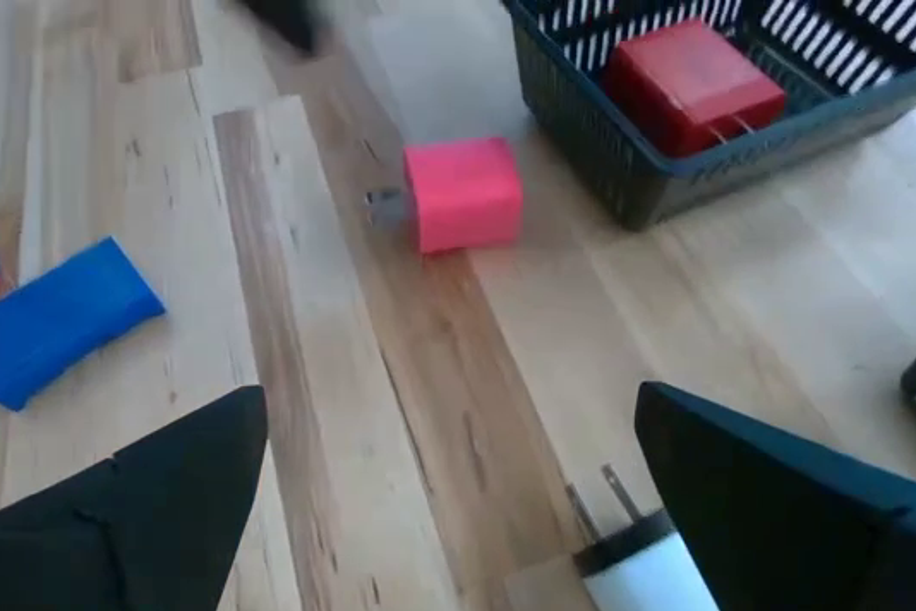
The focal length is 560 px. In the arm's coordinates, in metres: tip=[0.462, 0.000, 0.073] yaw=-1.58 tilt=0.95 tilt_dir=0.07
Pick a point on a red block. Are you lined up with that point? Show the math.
Red block: at (462, 172)
Going straight down, the gripper lands at: (470, 506)
Gap right in the picture ≈ 0.004 m
Gap up in the picture ≈ 0.106 m
Picture right, in the arm's axes = (cos(yaw), sin(yaw)) = (cos(-1.58), sin(-1.58)) = (-0.009, -1.000)
Picture up, in the arm's axes = (-sin(yaw), cos(yaw)) = (1.000, -0.009)
Move = gap right × picture right + gap up × picture up = 0.004 × (-0.009, -1.000) + 0.106 × (1.000, -0.009) = (0.106, -0.005) m
New position = tip + move = (0.462, 0.000) + (0.106, -0.005) = (0.568, -0.005) m
Distance to move = √(0.106² + (-0.005)²) = 0.106 m
Lined up (within 0.02 m)? 0.106 ≥ 0.02, so no
